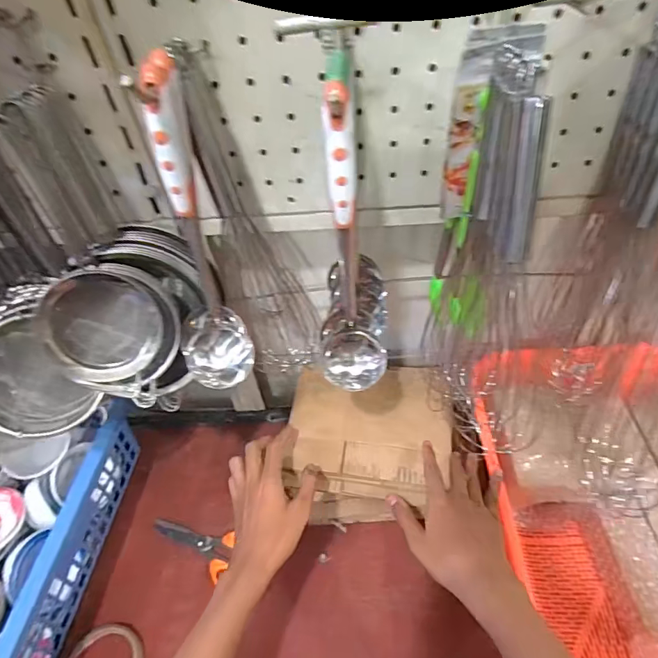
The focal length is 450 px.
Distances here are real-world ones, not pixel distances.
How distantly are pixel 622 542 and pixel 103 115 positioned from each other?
0.676 meters

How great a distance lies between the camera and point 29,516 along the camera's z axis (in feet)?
1.840

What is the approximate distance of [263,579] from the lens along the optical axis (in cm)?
40.1

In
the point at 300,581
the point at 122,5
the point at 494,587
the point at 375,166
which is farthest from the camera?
the point at 300,581

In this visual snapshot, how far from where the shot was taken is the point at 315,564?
587 millimetres

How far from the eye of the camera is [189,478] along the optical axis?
69.0 cm

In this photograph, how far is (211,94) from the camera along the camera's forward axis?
377 millimetres

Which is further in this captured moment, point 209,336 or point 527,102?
point 209,336

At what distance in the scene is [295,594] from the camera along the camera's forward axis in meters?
0.563

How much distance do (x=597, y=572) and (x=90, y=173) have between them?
0.715 metres

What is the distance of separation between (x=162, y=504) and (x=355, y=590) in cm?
30.9

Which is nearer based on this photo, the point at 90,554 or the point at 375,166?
the point at 375,166

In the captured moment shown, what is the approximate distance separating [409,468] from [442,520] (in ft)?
0.338

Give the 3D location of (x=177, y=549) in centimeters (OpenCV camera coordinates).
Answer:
(-21.0, 30.6, 61.7)

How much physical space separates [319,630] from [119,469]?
35.5 cm

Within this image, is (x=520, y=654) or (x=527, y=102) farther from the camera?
(x=520, y=654)

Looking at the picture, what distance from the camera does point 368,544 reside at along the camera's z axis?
593 millimetres

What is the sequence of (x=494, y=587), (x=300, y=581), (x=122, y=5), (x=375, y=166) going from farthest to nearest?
(x=300, y=581)
(x=375, y=166)
(x=494, y=587)
(x=122, y=5)

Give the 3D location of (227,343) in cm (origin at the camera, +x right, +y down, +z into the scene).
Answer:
(-9.5, 1.4, 41.6)

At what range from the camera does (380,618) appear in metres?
0.533

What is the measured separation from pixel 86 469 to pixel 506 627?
0.495 metres

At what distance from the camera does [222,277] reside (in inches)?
22.26

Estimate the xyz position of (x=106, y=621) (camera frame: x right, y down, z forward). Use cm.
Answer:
(-28.1, 37.0, 56.3)
